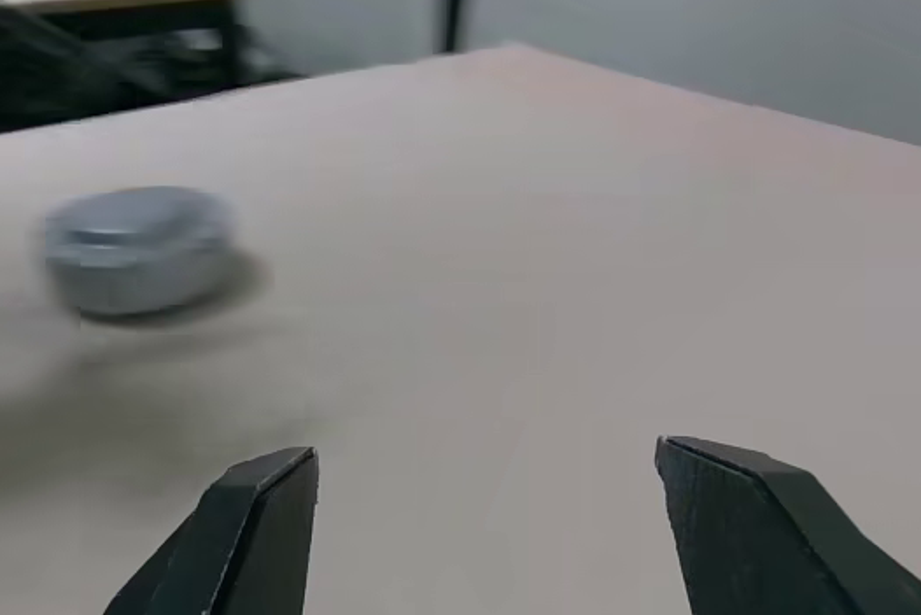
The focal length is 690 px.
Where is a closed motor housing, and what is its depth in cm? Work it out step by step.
Position in the image: (139, 251)
Endpoints: (46, 267), (232, 236)
Span in the image = √((232 − 46)² + (267 − 236)²) = 189 px
Actual span ≈ 8.6 cm
Distance = focal length × actual span ÷ span in the image = 690 × 8.6 ÷ 189 = 31.4 cm
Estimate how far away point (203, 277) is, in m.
0.328
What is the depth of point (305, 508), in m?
0.095
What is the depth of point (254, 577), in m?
0.072
